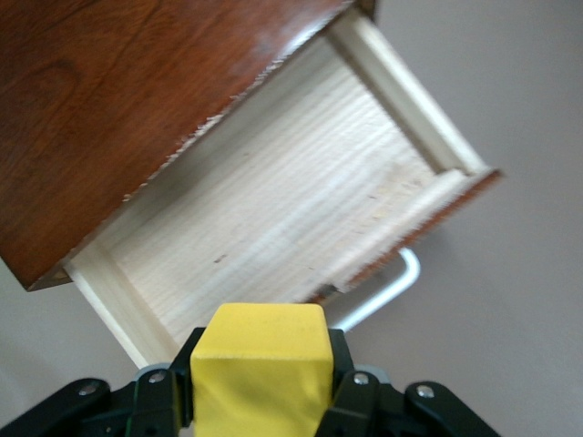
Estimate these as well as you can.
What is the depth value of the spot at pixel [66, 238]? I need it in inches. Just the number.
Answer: 10.5
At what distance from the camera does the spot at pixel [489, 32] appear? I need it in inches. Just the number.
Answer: 16.1
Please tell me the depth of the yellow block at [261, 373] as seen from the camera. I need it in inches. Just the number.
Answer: 4.5
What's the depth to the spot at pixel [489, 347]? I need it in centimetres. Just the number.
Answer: 41.2
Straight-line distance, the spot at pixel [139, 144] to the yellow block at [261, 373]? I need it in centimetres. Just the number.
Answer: 20.3
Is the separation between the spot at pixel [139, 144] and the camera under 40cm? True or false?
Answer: true
